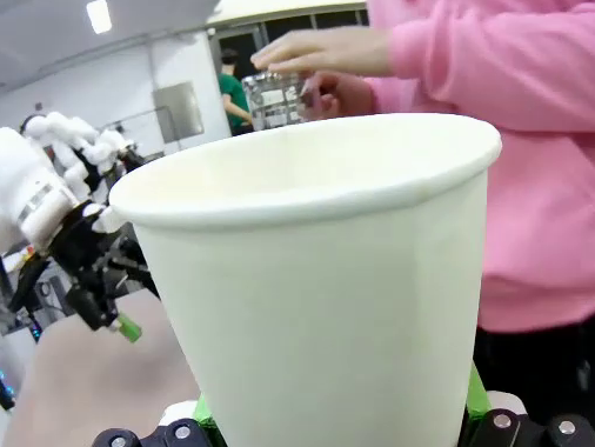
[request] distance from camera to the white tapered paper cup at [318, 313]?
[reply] 0.06 metres
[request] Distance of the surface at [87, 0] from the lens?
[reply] 3.36 metres
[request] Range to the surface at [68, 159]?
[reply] 2.53 metres
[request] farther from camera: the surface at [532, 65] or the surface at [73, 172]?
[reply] The surface at [73, 172]
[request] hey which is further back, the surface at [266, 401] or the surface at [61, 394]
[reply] The surface at [61, 394]
